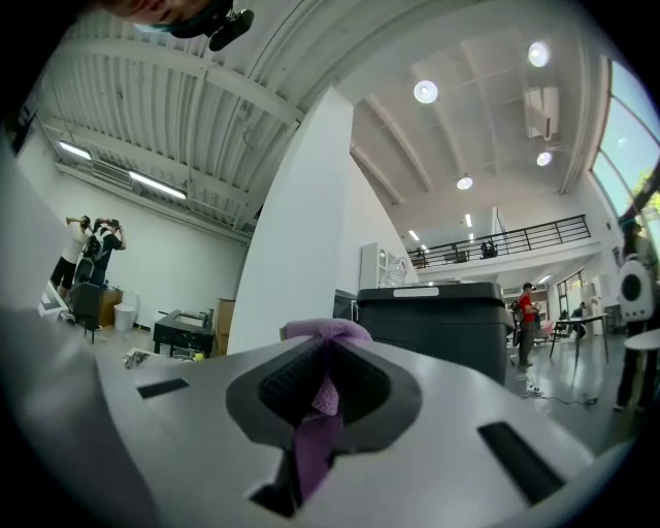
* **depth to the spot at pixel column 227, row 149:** 5.1 feet
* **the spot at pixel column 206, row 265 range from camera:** 9.6 feet
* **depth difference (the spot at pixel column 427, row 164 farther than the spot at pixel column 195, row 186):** 6.3 feet
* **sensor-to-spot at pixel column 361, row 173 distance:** 8.9 feet
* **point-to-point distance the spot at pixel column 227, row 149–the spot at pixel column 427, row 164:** 17.5 feet
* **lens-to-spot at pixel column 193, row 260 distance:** 9.0 feet
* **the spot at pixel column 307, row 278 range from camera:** 1.4 feet
